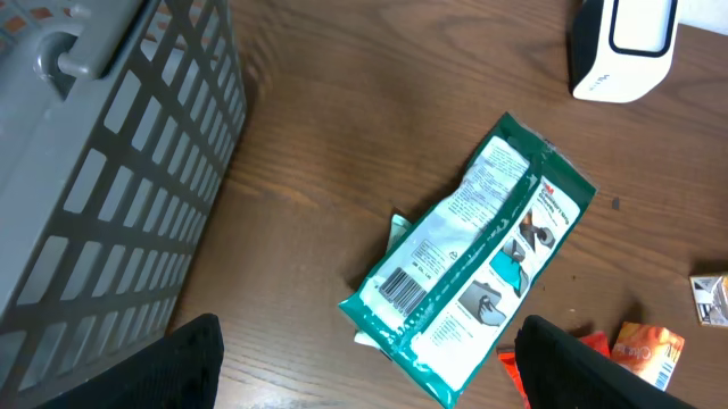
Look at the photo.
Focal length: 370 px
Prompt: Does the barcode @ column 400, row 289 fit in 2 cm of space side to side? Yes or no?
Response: no

